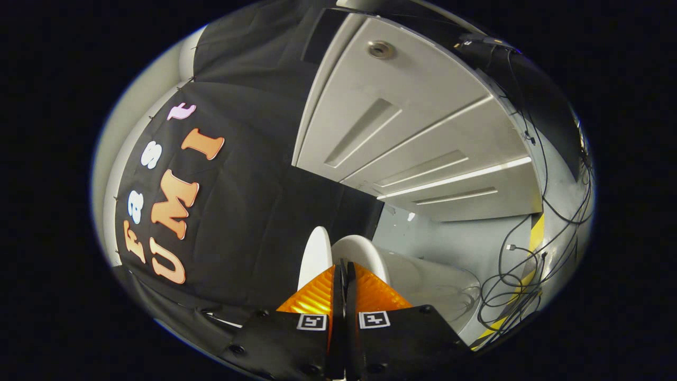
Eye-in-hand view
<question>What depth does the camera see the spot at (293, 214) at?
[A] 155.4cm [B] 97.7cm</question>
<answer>[B]</answer>
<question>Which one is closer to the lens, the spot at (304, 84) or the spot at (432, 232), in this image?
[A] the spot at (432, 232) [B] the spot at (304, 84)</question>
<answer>[A]</answer>
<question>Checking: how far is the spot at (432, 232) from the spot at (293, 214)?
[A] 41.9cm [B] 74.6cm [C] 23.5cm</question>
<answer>[B]</answer>
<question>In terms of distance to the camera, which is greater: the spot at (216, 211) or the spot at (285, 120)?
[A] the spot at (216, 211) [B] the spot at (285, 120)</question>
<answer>[B]</answer>
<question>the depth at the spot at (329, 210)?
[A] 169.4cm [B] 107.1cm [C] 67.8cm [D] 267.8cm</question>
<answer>[B]</answer>
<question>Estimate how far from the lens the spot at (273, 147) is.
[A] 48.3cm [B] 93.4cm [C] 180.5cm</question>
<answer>[B]</answer>
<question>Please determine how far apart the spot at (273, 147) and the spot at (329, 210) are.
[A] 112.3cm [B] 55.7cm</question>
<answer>[B]</answer>
